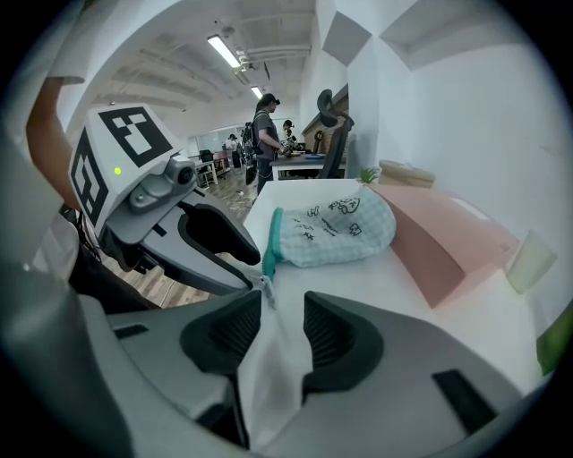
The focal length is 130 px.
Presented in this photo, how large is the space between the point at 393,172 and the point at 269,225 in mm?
448

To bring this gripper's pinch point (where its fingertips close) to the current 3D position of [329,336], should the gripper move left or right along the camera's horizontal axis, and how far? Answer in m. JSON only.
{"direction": "right", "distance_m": 0.032}

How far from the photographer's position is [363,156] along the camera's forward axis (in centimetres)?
64.3

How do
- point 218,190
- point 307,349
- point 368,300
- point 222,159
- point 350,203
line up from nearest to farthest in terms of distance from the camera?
1. point 307,349
2. point 368,300
3. point 350,203
4. point 218,190
5. point 222,159

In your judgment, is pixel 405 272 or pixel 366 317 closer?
pixel 366 317

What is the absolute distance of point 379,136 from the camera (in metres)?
0.47

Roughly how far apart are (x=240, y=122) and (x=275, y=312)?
210.06 inches

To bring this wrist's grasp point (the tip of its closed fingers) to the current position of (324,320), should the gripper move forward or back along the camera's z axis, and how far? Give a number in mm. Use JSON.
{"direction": "back", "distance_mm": 39}

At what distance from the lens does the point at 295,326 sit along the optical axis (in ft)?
0.34

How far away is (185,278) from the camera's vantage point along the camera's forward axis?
8.7 cm

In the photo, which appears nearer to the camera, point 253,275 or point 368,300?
point 368,300

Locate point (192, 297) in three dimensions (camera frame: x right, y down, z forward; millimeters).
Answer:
(-742, 559, 887)

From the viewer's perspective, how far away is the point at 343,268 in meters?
0.16

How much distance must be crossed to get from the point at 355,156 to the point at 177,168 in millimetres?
923

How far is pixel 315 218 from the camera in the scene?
21.6 centimetres

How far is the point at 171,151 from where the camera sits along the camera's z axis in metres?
0.09

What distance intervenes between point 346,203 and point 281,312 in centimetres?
15.9

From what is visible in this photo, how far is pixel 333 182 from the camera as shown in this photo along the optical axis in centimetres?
47.2

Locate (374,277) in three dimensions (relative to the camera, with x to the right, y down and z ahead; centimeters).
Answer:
(10.7, 6.0, 13.9)

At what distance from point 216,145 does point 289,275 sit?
548.0 cm

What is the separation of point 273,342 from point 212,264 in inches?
3.33

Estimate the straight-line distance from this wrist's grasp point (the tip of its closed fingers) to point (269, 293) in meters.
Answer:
0.03

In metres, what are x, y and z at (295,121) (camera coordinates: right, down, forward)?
(0.371, -3.779, 4.014)

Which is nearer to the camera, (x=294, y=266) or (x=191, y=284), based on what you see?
(x=191, y=284)

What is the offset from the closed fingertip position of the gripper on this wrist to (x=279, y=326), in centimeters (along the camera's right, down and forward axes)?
(0.2, 3.7, 0.0)

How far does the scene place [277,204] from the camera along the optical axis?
327mm

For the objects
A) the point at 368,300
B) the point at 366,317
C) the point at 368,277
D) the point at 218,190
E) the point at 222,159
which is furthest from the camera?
the point at 222,159
